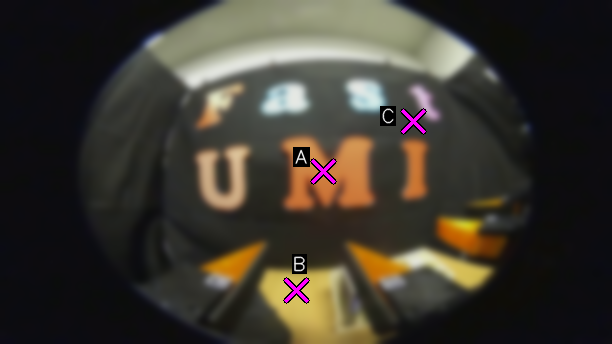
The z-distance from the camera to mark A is 0.594 meters.
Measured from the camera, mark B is 0.479 meters away.
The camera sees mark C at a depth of 0.543 meters.
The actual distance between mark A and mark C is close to 0.519 meters.
